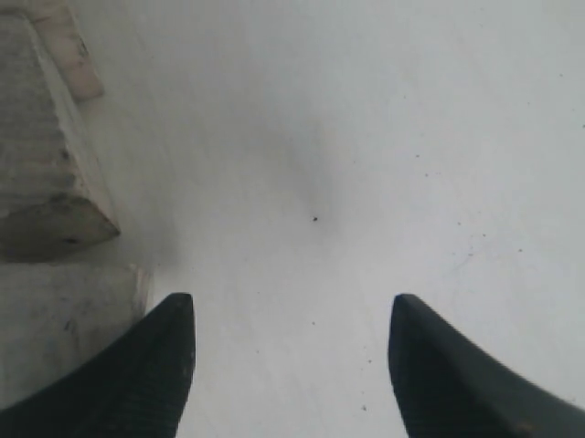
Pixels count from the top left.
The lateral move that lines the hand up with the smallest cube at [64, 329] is 4.9 centimetres left.
